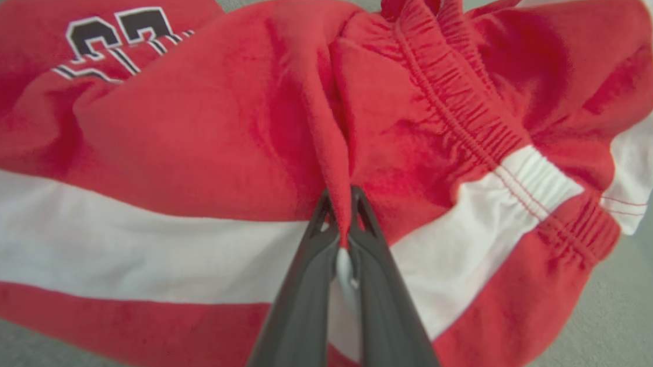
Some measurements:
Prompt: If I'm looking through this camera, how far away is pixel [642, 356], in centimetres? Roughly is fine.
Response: 19 cm or so.

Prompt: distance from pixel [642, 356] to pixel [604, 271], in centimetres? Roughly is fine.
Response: Estimated: 7 cm.

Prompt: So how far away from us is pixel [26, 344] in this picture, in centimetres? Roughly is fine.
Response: Estimated at 8 cm.

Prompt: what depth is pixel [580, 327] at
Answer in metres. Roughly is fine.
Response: 0.16 m or so.

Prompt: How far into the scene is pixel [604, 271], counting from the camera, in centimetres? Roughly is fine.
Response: 19 cm or so.

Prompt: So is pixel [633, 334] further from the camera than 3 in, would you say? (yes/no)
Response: yes

